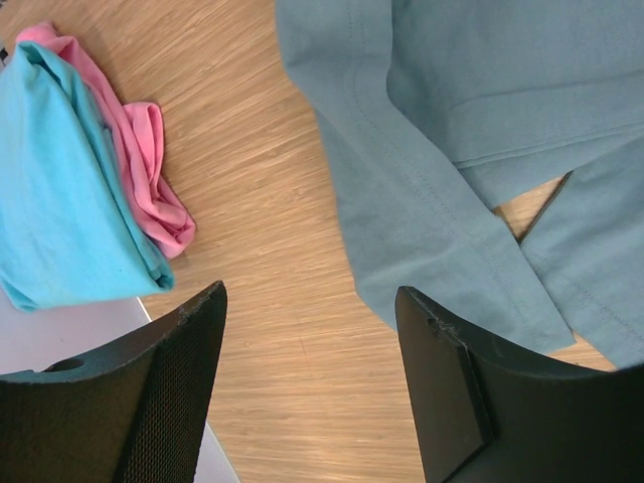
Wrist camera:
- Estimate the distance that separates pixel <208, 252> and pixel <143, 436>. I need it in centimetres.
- That's roughly 28.9 cm.
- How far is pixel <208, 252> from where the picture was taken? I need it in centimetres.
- It's 35.6 cm away.
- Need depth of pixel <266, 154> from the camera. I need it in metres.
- I'd say 0.293 m.
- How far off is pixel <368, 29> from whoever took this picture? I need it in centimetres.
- 21.9 cm from the camera.
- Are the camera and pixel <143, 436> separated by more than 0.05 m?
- Yep
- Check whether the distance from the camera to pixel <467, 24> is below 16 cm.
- Nope
